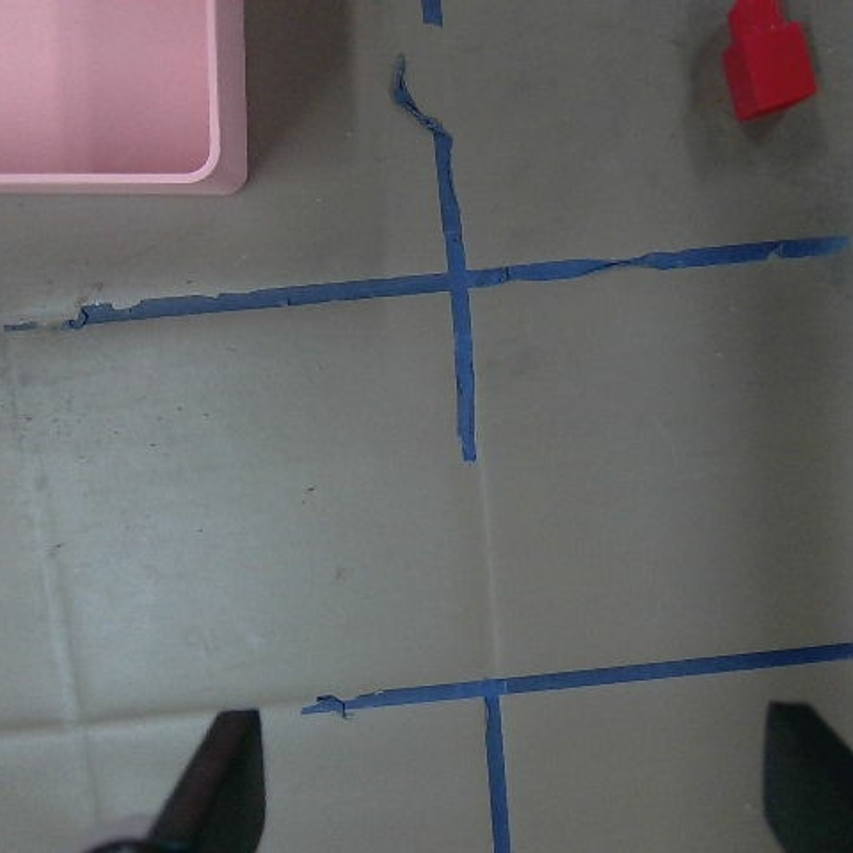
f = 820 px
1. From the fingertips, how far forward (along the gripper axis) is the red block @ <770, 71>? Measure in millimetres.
276 mm.
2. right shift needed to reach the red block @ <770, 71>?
Yep.
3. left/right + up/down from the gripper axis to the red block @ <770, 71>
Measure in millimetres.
151 mm to the right, then 214 mm up.
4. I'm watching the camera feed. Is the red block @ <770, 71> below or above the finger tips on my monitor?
Above.
